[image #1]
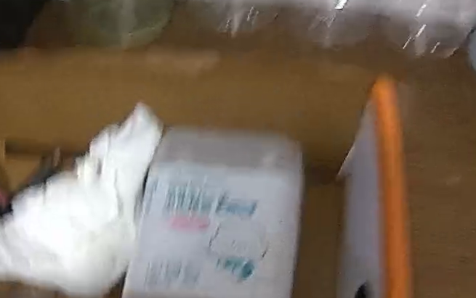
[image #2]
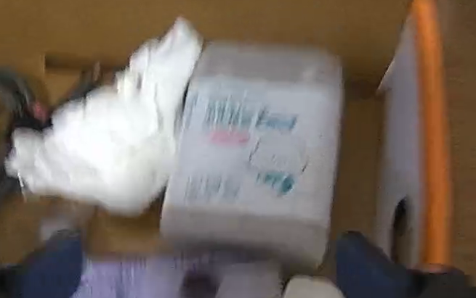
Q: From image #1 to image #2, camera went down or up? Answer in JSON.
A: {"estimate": "down"}
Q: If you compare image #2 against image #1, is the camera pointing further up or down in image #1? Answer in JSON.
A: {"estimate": "up"}
